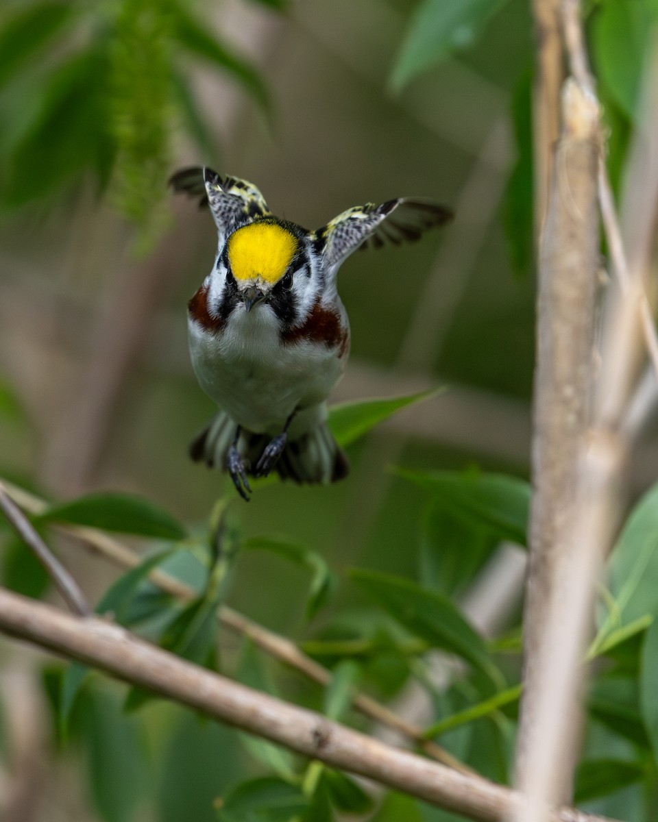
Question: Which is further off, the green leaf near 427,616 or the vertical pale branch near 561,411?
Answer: That's the green leaf.

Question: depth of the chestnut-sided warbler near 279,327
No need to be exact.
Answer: Approximately 17 inches.

